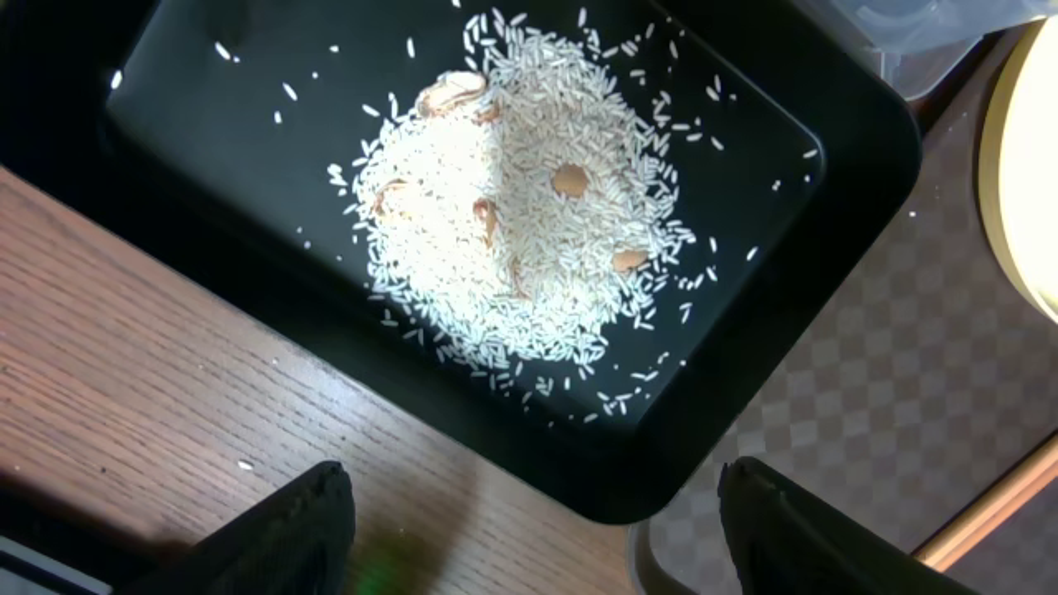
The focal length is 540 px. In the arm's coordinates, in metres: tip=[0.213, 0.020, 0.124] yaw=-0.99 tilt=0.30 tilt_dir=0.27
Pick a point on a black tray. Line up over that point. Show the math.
Black tray: at (237, 166)
Where the gripper would land: (501, 324)
Error right in the image: about -0.103 m
Error up in the image: about 0.064 m
Image right, in the arm's axes = (cos(yaw), sin(yaw)) = (cos(-0.99), sin(-0.99)) = (0.549, -0.836)
Image up, in the arm's axes = (-sin(yaw), cos(yaw)) = (0.836, 0.549)
Move = error right * image right + error up * image up = -0.103 * (0.549, -0.836) + 0.064 * (0.836, 0.549) = (-0.003, 0.121) m
Target = tip + move = (0.213, 0.020) + (-0.003, 0.121) = (0.210, 0.141) m
Length of the move = sqrt((-0.003)^2 + 0.121^2) = 0.121 m
Already lined up (within 0.02 m)? 0.121 >= 0.02, so no
